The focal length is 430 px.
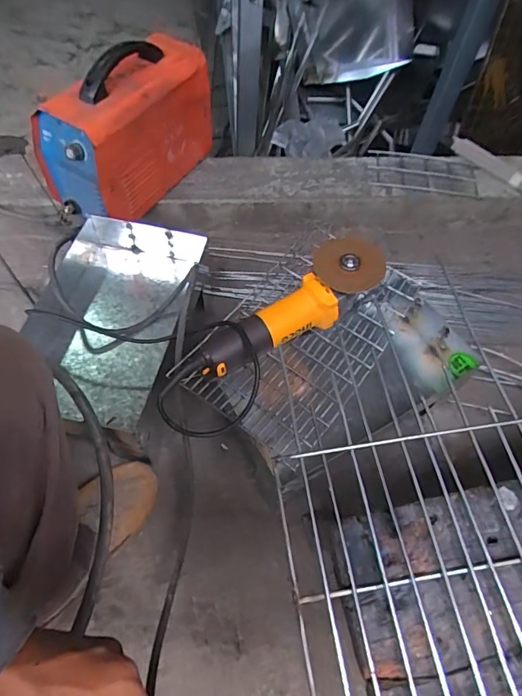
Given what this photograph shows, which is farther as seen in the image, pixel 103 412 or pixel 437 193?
pixel 437 193

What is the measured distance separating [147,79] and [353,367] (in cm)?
59.3

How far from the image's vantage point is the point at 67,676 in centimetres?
22.5

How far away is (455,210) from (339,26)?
1.040 meters

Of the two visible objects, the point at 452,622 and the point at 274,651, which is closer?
the point at 452,622

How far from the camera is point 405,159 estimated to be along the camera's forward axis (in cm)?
99.2

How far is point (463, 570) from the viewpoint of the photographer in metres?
0.293

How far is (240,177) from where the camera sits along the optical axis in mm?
943

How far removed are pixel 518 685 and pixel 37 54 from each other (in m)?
2.380

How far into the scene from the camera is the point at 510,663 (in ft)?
0.894

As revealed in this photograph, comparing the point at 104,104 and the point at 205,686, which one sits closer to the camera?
the point at 205,686

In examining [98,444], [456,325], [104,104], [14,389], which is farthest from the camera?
[456,325]

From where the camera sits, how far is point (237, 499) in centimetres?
70.2

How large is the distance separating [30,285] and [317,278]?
2.080 feet

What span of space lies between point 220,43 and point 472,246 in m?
1.389

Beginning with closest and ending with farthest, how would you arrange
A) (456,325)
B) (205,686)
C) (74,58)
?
1. (205,686)
2. (456,325)
3. (74,58)

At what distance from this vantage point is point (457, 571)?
0.293 m

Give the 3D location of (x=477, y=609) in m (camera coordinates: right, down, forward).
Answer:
(0.143, 0.172, 0.286)

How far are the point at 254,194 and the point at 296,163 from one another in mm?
138

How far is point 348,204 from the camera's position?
0.933m

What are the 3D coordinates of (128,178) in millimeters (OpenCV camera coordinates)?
(-235, -300, 766)

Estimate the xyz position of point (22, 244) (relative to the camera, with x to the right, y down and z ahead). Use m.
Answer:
(-0.516, -0.223, 0.935)

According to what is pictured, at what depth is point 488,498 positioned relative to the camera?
32.2 centimetres
